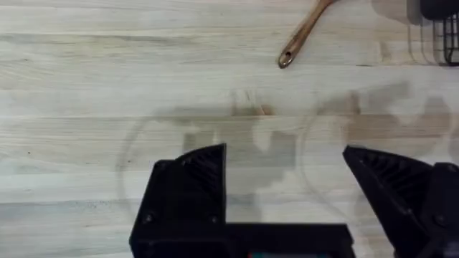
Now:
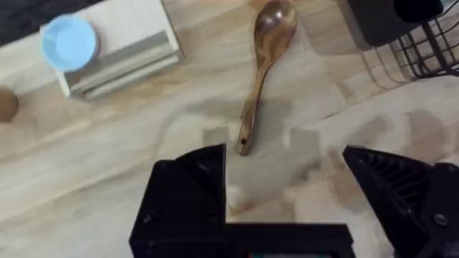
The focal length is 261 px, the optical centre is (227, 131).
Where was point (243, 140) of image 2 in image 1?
[287, 53]
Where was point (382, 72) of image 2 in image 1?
[419, 48]
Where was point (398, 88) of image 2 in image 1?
[426, 66]
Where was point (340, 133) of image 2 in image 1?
[367, 83]
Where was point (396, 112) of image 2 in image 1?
[417, 84]
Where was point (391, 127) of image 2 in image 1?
[409, 95]
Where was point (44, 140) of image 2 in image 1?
out of view
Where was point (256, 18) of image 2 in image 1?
out of view
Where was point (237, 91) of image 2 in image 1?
[296, 12]
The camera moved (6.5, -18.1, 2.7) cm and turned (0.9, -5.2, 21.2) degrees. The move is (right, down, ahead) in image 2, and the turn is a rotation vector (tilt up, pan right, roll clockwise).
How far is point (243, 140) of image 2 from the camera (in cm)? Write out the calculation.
Same point in image 1: (287, 53)
Lens distortion: small
Corrected for the turn = (287, 53) rotated by (-0.9, 5.2, -21.2) degrees = (279, 35)
Shift in y = 35 - 140 = -105 px
Pixels from centre = 35 - 131 = -96 px
Depth = (focal length * move down - pixels from centre * move ahead) / shift = (261 * (-18.1) - (-96) * 2.7) / (-105) = (-4724.1 - (-259.2)) / (-105) = -4464.9 / (-105) = 42.5 cm
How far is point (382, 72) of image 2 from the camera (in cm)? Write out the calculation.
Same point in image 1: (419, 48)
Lens distortion: small
Corrected for the turn = (419, 48) rotated by (-0.9, 5.2, -21.2) degrees = (410, -25)
Shift in y = -25 - 72 = -97 px
Pixels from centre = -25 - 131 = -156 px
Depth = (focal length * move down - pixels from centre * move ahead) / shift = (261 * (-18.1) - (-156) * 2.7) / (-97) = (-4724.1 - (-421.2)) / (-97) = -4302.9 / (-97) = 44.4 cm
